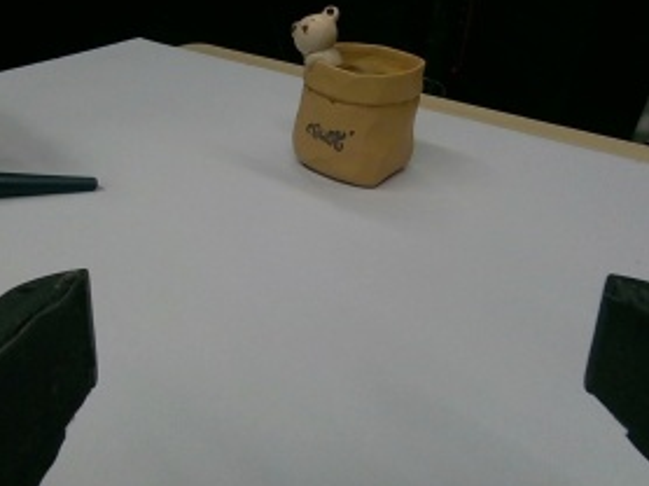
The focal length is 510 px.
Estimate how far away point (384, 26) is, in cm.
143.4
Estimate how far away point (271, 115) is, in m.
0.455
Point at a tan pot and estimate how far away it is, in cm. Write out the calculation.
Position in the image: (360, 99)
Endpoints: (300, 104), (411, 122)
Span in pixels = √((411 - 300)² + (122 - 104)²) = 112 px
Actual span ≈ 7.5 cm
Distance from the camera = focal length · actual span / span in pixels = 510 · 7.5 / 112 = 34.2 cm
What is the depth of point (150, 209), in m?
0.326
